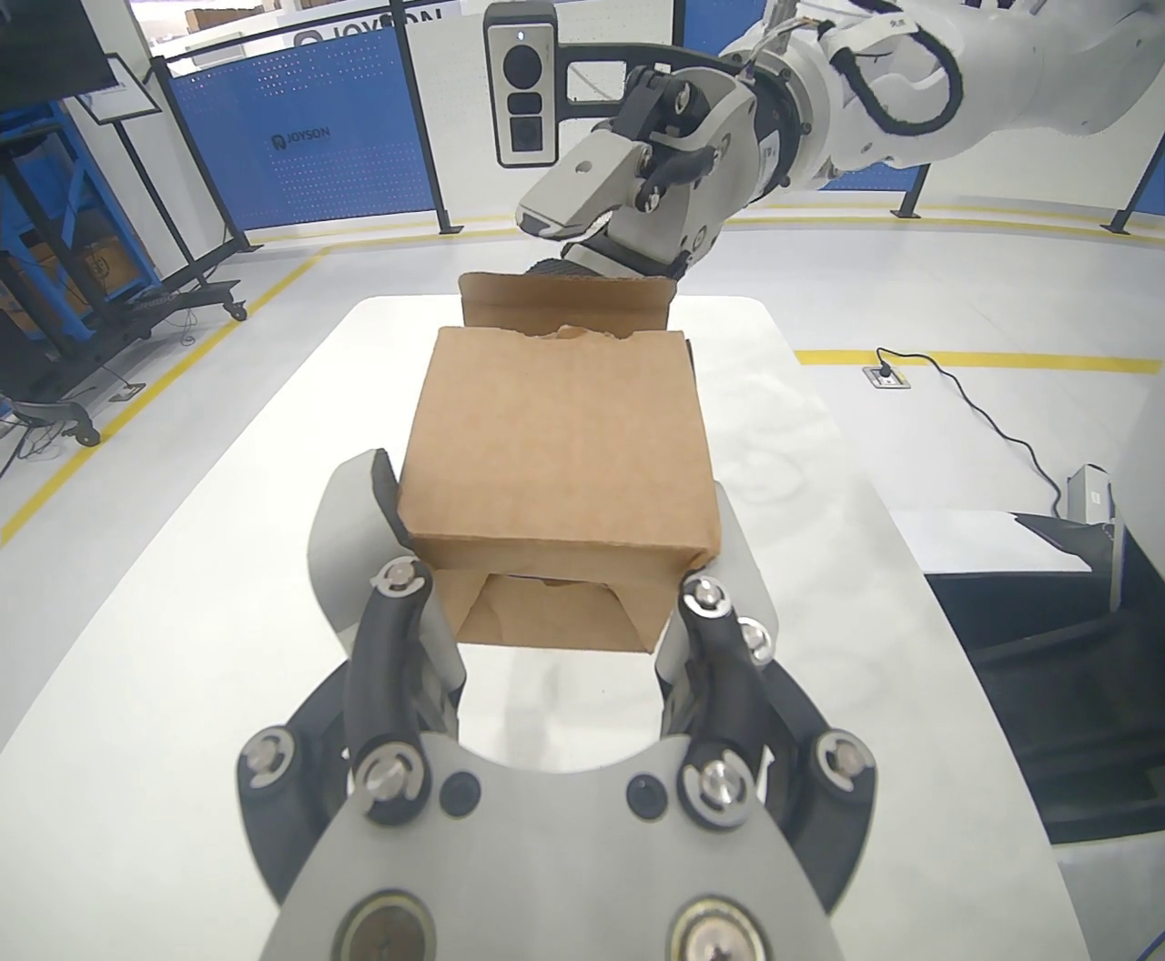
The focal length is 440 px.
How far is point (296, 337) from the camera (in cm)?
193.9
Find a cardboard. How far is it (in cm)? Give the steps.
Pixel: (560, 495)
Endpoints: (406, 458), (710, 467)
Apparent span = √((710 − 406)² + (467 − 458)²) = 304 px
True span ≈ 7.8 cm
Depth = focal length × true span / apparent span = 440 × 7.8 / 304 = 11.3 cm
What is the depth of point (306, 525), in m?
0.350
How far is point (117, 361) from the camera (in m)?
1.949
